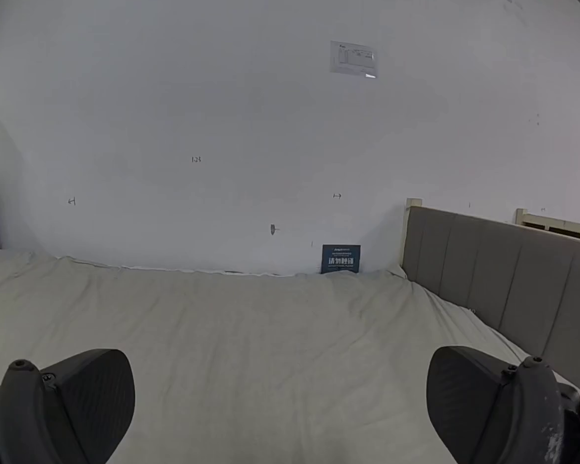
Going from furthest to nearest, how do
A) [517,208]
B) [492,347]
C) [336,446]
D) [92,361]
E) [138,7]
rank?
[517,208], [138,7], [492,347], [336,446], [92,361]

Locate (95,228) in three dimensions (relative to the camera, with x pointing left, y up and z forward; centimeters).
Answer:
(90.2, 0.8, 110.7)

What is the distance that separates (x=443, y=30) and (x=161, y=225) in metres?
1.756

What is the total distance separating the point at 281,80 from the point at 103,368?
4.065 ft

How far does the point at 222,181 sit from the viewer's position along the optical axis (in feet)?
3.749

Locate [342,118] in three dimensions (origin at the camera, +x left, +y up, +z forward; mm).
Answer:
(-233, 493, 1154)

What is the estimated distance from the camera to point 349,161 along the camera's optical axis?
1188 millimetres

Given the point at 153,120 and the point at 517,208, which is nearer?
the point at 153,120

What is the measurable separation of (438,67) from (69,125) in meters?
1.868

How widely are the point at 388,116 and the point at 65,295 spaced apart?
145.4 centimetres

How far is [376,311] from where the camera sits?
0.797 metres

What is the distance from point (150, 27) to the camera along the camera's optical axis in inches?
38.06

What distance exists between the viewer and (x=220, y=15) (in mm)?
1000

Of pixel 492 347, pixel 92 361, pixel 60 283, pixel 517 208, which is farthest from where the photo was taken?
pixel 517 208

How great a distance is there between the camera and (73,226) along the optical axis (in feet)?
3.579

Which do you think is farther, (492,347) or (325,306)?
(325,306)

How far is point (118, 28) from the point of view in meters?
0.942

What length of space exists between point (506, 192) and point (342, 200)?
1040 mm

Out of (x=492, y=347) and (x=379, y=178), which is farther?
(x=379, y=178)

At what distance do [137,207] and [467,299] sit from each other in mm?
1297

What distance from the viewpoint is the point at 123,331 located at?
0.580 meters

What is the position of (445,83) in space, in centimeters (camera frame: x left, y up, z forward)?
(-80.6, 75.0, 117.3)

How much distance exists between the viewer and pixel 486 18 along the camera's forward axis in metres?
1.116
